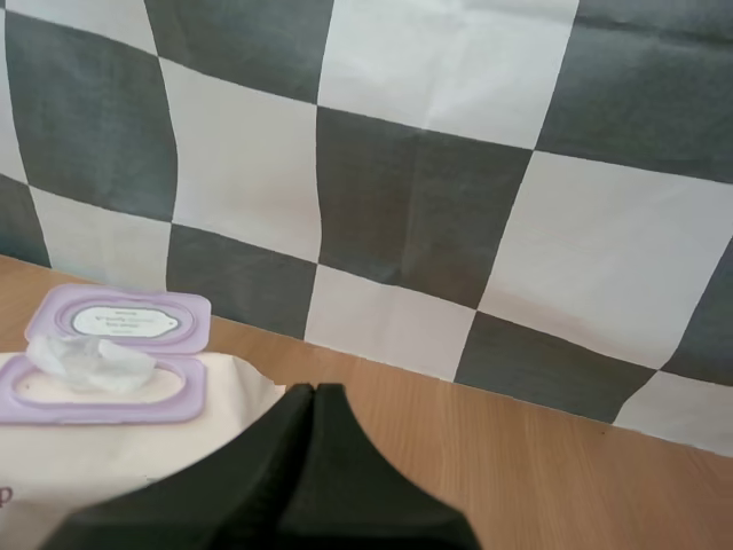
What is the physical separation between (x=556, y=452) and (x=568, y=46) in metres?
0.322

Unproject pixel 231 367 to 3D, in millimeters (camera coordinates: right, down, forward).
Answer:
(-94, 60, 302)

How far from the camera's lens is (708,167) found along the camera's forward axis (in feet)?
0.980

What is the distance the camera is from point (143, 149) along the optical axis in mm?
414

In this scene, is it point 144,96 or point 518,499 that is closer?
point 518,499

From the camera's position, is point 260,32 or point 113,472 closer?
point 113,472

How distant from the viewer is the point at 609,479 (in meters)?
0.371

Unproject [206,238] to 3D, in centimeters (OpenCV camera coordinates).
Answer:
(-16.2, -4.1, 44.2)

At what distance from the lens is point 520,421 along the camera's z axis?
1.364 ft

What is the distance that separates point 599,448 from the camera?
40.0 cm

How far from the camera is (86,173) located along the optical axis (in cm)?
43.7

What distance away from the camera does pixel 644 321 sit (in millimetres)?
355

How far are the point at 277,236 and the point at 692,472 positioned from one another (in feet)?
1.421

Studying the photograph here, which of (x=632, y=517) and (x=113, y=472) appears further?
(x=632, y=517)

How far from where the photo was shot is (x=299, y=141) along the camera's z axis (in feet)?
1.164

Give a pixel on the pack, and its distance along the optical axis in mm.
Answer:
(103, 457), 227 mm

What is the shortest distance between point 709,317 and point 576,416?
150 mm

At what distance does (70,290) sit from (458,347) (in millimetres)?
328
